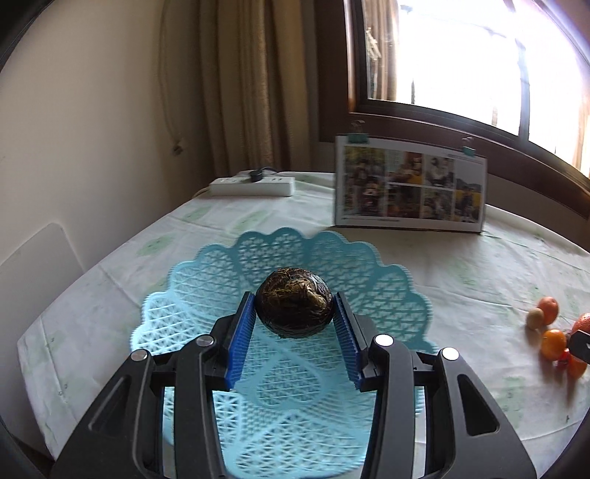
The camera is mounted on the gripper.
Compute the depth of point <186, 305> in camera coordinates. Roughly is fine.
Answer: Approximately 181 millimetres.
How much distance separates the camera from point <349, 94>? Roughly is fine.
Answer: Approximately 639 millimetres.
Which one is more in the foreground, point <318, 319> or point <447, 133>?
Answer: Point <318, 319>.
How far does point <318, 319> sit from point <388, 61>? Roughly is fine.
Answer: Approximately 1071 millimetres.
